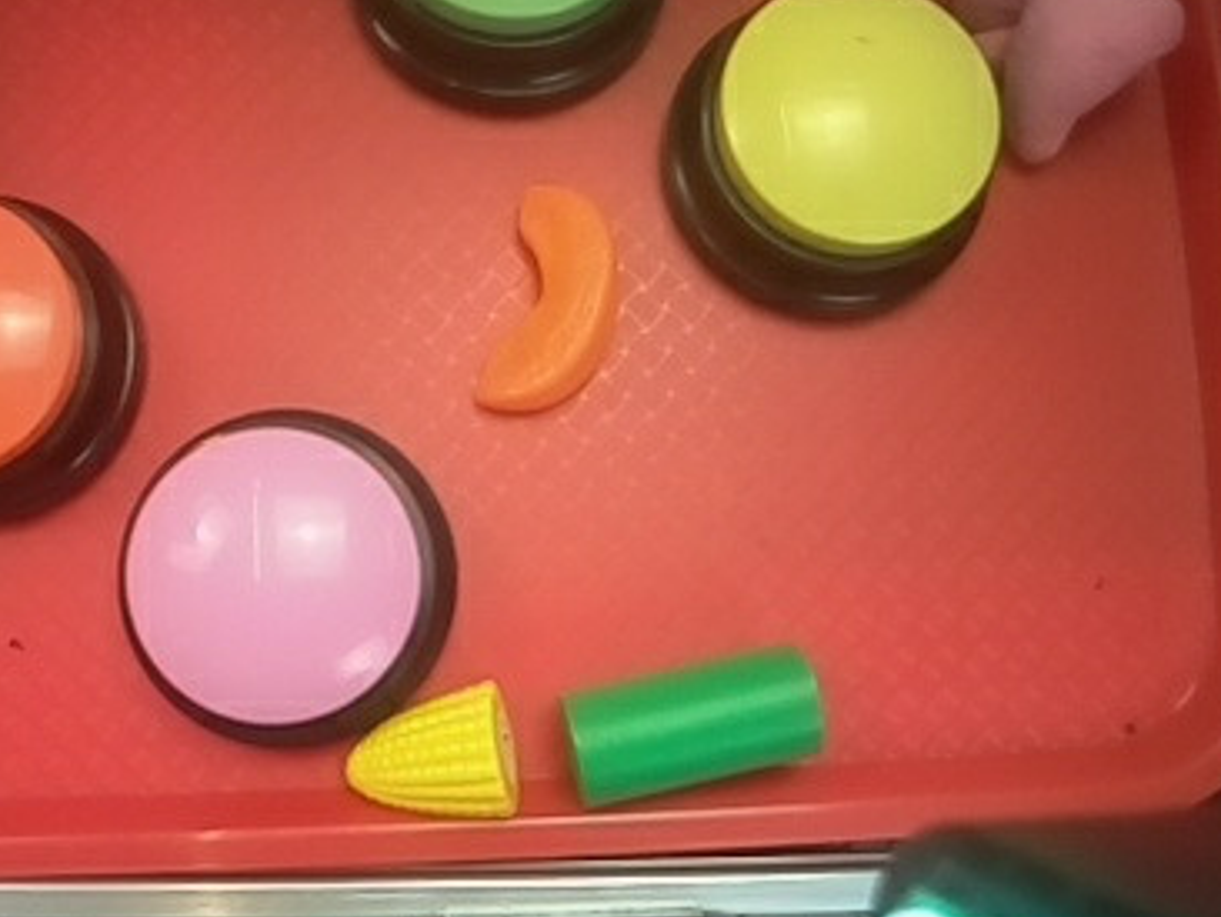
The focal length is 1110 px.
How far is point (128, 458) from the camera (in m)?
0.293
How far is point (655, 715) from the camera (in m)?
0.273
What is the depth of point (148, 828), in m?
0.278
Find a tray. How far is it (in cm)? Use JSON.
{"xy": [1125, 625], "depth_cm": 29.7}
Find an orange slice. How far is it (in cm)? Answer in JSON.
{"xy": [552, 298], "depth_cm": 29.0}
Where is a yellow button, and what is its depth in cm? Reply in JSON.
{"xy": [855, 115], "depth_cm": 26.4}
